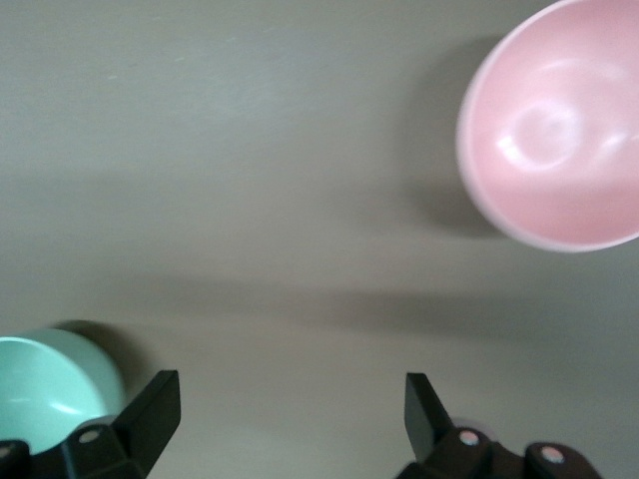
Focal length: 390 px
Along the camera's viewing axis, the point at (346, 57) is 10.4 inches out.
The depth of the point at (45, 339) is 12.0 inches.
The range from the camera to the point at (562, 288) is 11.2 inches.
